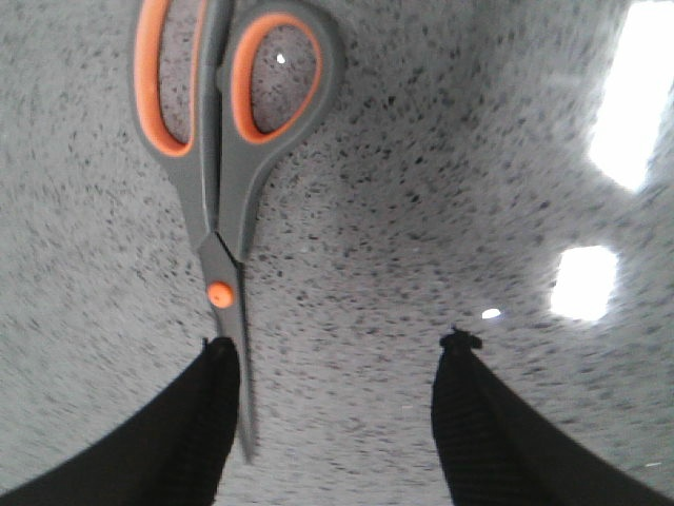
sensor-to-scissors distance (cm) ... 19.1
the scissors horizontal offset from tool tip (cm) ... 4.2 left
